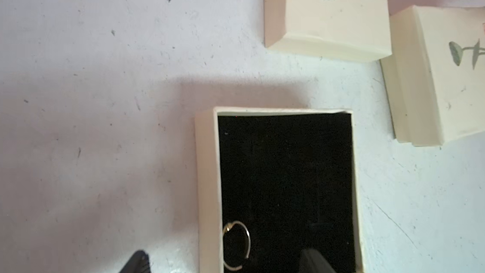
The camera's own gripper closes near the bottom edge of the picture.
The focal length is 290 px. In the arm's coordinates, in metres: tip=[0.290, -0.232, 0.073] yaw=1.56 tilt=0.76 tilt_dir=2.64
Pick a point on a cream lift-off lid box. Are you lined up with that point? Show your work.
Cream lift-off lid box: pixel (208, 185)
Spot straight below the gripper: (177, 230)
Error right in the picture ~ 0.010 m
Error up in the picture ~ 0.022 m
Picture right, in the arm's axes = (cos(yaw), sin(yaw)) = (cos(1.56), sin(1.56)) = (0.011, 1.000)
Picture up, in the arm's axes = (-sin(yaw), cos(yaw)) = (-1.000, 0.011)
Move = error right * picture right + error up * picture up = 0.010 * (0.011, 1.000) + 0.022 * (-1.000, 0.011) = (-0.022, 0.010) m
Goal = tip + move = (0.290, -0.232) + (-0.022, 0.010) = (0.268, -0.222) m
Distance to move = sqrt((-0.022)**2 + 0.010**2) = 0.024 m
Lined up (within 0.02 m)? 0.024 >= 0.02, so no
